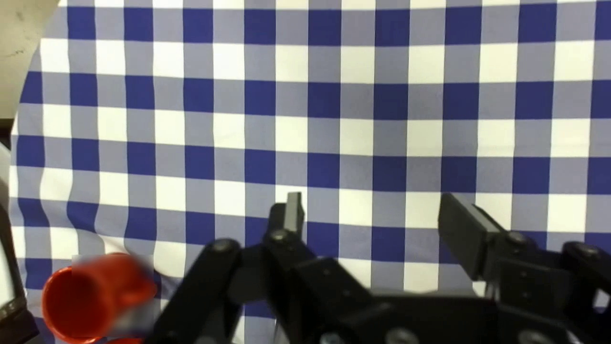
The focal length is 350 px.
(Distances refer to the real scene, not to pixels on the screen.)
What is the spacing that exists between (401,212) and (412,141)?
0.09m

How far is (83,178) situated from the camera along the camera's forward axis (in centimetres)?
47.4

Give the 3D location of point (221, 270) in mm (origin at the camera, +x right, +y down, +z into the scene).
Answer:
(-25, 29, 103)

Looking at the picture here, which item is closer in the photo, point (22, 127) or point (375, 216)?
point (375, 216)

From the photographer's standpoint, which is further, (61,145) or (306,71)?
(61,145)

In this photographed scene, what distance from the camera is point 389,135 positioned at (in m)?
0.42

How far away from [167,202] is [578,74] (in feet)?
1.70

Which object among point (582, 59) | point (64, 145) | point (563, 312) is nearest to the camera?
point (563, 312)

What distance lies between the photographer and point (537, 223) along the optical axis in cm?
41.2

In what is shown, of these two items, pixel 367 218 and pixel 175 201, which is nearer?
pixel 367 218

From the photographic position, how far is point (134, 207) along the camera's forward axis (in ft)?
1.54

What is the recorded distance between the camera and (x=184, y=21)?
17.43 inches

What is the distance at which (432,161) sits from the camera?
16.54 inches

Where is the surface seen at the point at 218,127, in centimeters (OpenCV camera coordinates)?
(-11.1, -5.8, 44.7)

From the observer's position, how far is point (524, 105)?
40.5 cm

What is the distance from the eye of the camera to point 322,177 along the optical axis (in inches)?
17.19

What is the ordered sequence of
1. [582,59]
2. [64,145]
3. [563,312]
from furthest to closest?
[64,145], [582,59], [563,312]

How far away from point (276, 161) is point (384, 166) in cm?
13.4

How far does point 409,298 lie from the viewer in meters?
0.10

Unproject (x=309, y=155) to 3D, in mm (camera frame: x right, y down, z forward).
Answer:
(4, -22, 437)

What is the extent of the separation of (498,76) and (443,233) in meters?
0.32

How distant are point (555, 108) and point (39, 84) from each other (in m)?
0.65

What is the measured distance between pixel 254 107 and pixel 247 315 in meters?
0.27
